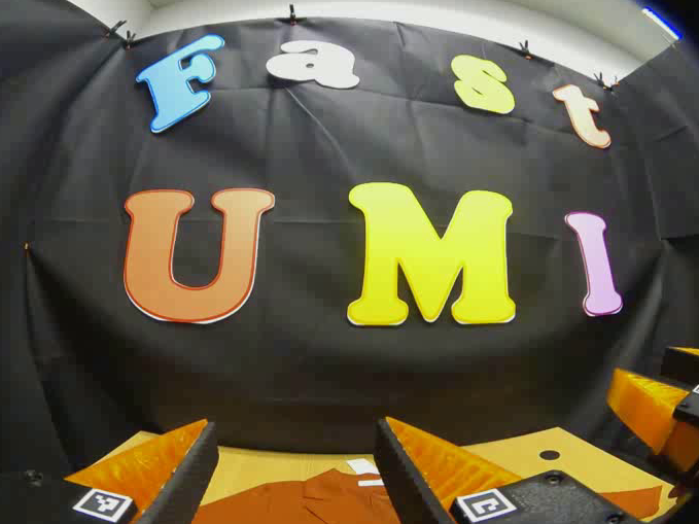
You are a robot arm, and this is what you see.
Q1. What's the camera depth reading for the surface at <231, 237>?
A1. About 644 mm.

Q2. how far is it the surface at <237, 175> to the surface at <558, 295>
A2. About 827 mm.

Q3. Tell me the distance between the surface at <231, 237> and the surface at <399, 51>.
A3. About 826 mm.

